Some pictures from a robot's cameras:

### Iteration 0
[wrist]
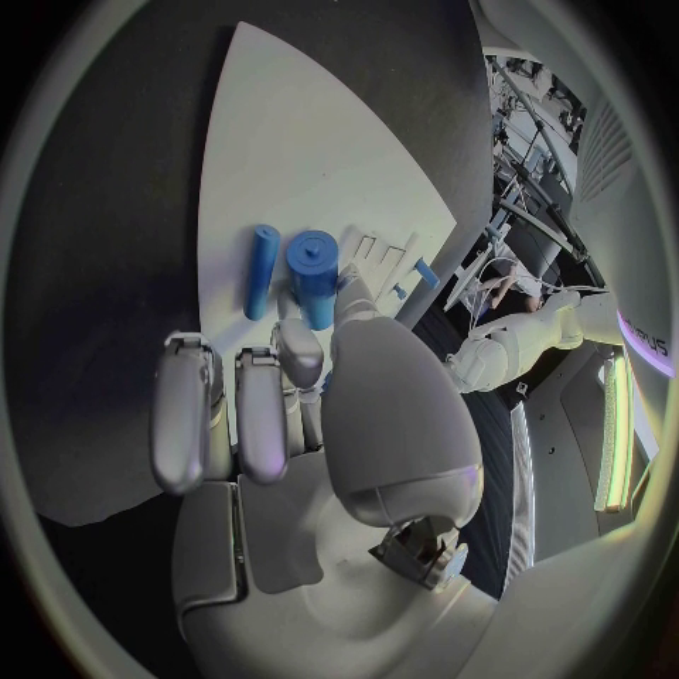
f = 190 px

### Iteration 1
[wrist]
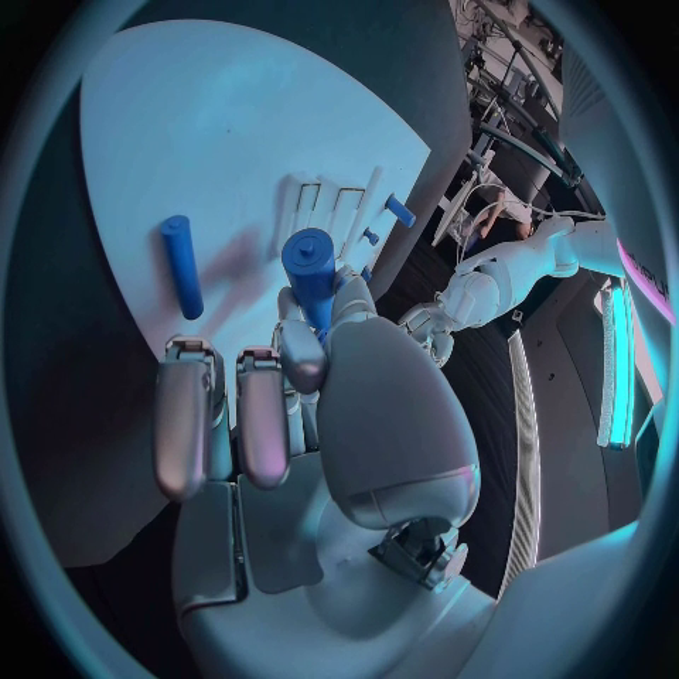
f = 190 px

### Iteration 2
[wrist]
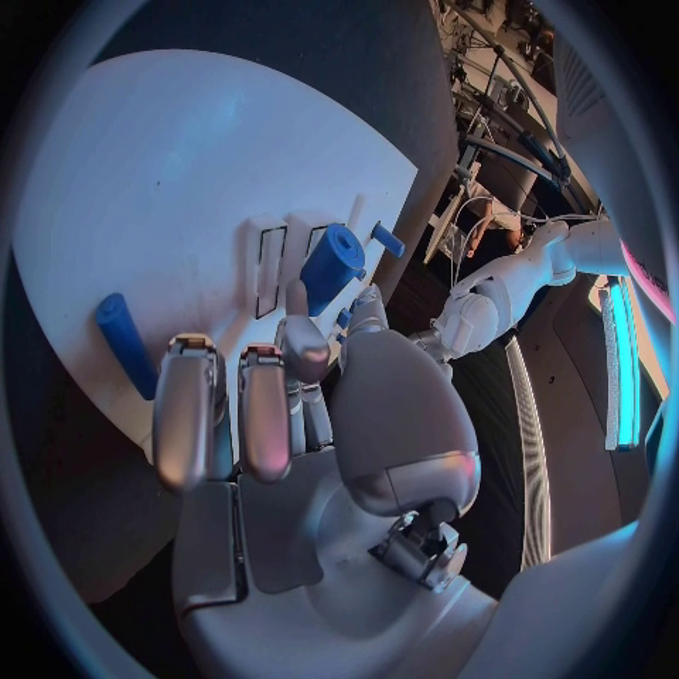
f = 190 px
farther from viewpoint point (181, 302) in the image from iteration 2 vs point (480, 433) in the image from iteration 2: point (480, 433) in the image from iteration 2
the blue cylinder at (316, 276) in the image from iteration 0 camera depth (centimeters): 10.6
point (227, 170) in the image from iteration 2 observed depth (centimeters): 6.5
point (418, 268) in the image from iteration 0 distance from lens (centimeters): 26.0
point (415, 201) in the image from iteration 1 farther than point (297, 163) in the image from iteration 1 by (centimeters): 23.7
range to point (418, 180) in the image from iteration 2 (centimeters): 26.1
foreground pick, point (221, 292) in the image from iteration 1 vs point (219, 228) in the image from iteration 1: point (219, 228) in the image from iteration 1
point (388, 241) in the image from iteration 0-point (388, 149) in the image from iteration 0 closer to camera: point (388, 149) in the image from iteration 0
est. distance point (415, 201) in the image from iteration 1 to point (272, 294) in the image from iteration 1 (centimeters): 34.5
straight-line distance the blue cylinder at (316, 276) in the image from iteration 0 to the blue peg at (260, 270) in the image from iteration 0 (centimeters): 3.1
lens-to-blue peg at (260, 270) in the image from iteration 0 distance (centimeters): 10.0
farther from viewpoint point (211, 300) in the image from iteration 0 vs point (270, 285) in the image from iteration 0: point (270, 285) in the image from iteration 0
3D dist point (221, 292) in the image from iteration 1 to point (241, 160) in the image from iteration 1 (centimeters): 7.4
